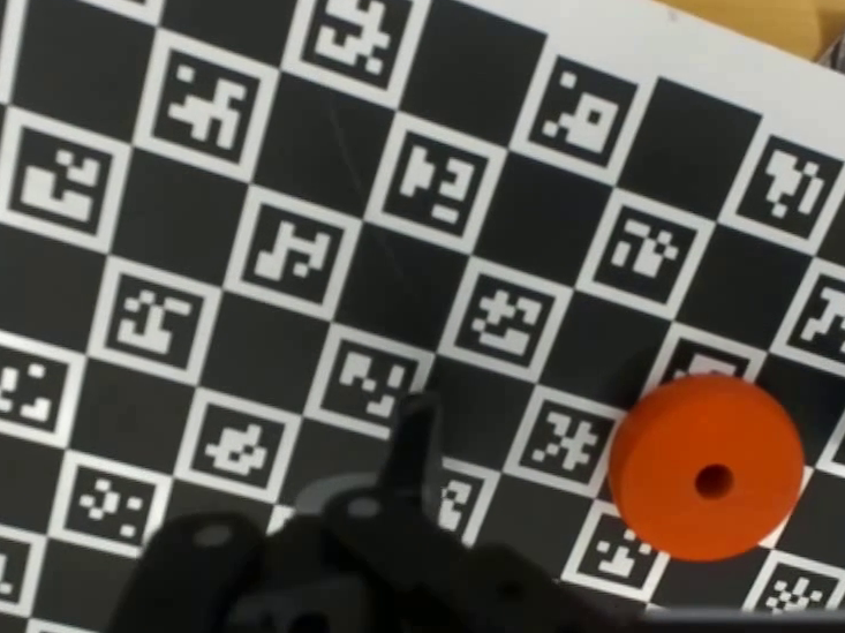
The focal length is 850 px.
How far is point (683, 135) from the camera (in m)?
0.15
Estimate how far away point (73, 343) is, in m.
0.15
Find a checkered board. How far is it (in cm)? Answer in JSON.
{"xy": [413, 189], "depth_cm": 14.8}
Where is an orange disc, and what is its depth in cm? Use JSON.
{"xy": [677, 460], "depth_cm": 15.6}
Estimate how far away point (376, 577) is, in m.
0.10
